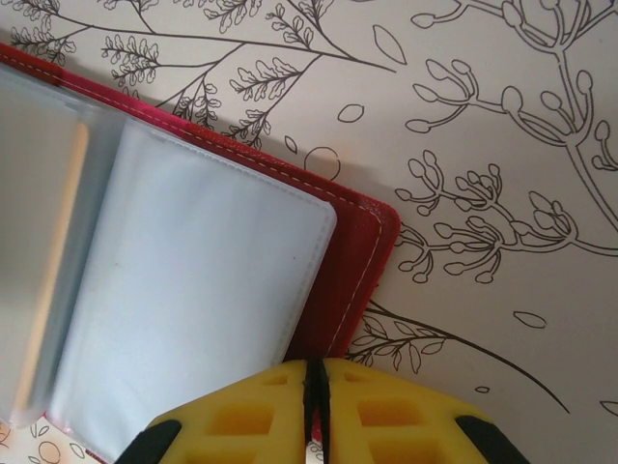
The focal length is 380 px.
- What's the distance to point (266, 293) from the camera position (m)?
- Approximately 0.088 m.
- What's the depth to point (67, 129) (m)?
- Approximately 0.095 m.
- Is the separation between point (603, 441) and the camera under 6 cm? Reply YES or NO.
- NO.
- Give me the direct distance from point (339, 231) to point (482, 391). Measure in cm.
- Approximately 5.0 cm.
